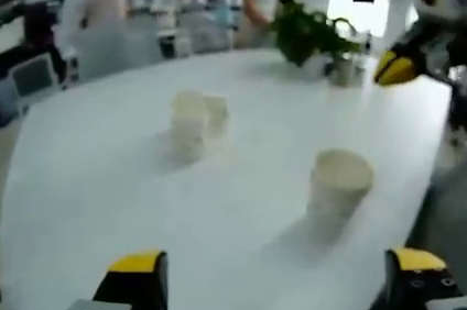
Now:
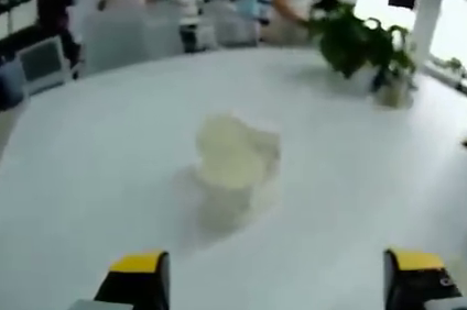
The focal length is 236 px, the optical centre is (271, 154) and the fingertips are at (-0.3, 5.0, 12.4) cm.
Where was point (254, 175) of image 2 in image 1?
[204, 128]
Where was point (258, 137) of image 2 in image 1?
[210, 101]
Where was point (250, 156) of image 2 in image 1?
[203, 115]
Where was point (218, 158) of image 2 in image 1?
[183, 124]
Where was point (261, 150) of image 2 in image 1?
[211, 109]
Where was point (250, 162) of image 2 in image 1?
[202, 119]
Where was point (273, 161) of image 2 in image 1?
[222, 118]
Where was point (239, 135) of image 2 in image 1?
[197, 102]
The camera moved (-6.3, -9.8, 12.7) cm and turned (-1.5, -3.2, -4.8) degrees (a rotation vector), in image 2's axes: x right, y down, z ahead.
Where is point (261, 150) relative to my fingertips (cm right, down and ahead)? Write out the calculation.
Match in image 1: (211, 109)
Lens distortion: small
With the camera's turn undone = (211, 109) rotated by (1.5, 3.2, 4.8) degrees = (229, 99)
Shift in y = 99 - 150 = -51 px
Pixels from centre = 99 - 154 = -55 px
Depth = (focal length * move down - pixels from centre * move ahead) / shift = (236 * (-9.8) - (-55) * 12.7) / (-51) = (-2312.8 - (-698.5)) / (-51) = -1614.3 / (-51) = 31.7 cm
Right of the camera = (x - centre x) * depth / focal length = (261 - 271) * 31.7 / 236 = -1.3 cm
Down from the camera = (y - centre y) * depth / focal length = (150 - 154) * 31.7 / 236 = -0.5 cm
Offset = (right, down, depth) - fingertips = (-1.3, -0.5, 31.7) - (-0.3, 5.0, 12.4) = (-1.0, -5.5, 19.3) cm
Between the fingers? no
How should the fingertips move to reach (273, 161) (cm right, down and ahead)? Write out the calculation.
Match in image 1: (222, 118)
Lens distortion: small
With the camera's turn undone = (222, 118) rotated by (1.5, 3.2, 4.8) degrees = (239, 109)
Shift in y = 109 - 161 = -52 px
Pixels from centre = 109 - 154 = -45 px
Depth = (focal length * move down - pixels from centre * move ahead) / shift = (236 * (-9.8) - (-45) * 12.7) / (-52) = (-2312.8 - (-571.5)) / (-52) = -1741.3 / (-52) = 33.5 cm
Right of the camera = (x - centre x) * depth / focal length = (273 - 271) * 33.5 / 236 = 0.3 cm
Down from the camera = (y - centre y) * depth / focal length = (161 - 154) * 33.5 / 236 = 1.0 cm
Offset = (right, down, depth) - fingertips = (0.3, 1.0, 33.5) - (-0.3, 5.0, 12.4) = (0.6, -4.0, 21.1) cm
Between the fingers? no
